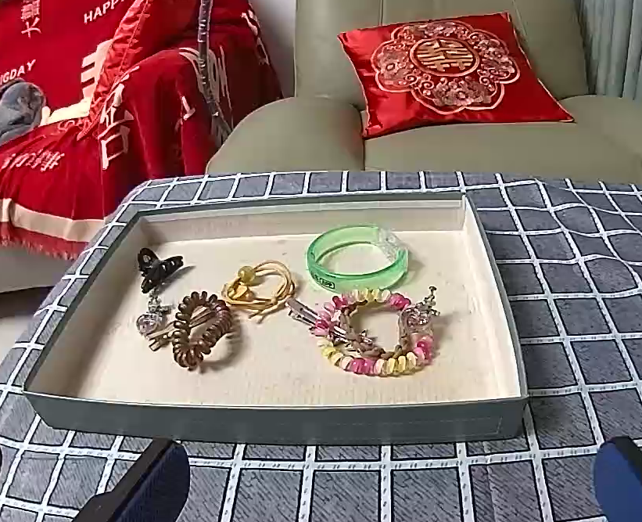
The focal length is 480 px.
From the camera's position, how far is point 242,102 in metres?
1.310

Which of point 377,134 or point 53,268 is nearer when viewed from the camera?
point 377,134

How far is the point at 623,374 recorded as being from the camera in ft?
0.810

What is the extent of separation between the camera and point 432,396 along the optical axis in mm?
255

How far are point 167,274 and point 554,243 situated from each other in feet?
1.037

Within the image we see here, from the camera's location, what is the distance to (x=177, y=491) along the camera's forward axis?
0.100 metres

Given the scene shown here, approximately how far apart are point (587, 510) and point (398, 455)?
0.102m

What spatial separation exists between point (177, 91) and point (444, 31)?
1.904ft

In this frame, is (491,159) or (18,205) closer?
(491,159)

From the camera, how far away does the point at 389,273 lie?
327 millimetres

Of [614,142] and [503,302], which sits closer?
[503,302]

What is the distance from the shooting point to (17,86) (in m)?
1.276

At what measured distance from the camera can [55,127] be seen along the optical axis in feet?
3.975

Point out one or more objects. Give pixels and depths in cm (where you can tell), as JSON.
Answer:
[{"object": "flat tray", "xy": [278, 426], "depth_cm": 23.0}, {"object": "red cushion", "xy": [450, 73], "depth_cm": 88.6}, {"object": "silver clip", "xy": [303, 312], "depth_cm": 30.7}, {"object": "green bangle", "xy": [358, 259]}, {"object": "yellow cord tie", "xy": [259, 289]}, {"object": "red blanket", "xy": [66, 39], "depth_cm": 132.5}]

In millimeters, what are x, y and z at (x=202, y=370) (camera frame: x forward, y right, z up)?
(290, -76, -67)

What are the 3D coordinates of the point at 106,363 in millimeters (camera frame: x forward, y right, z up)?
(304, -150, -66)

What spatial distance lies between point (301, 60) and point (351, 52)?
19.1cm

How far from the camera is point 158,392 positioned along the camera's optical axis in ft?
0.915
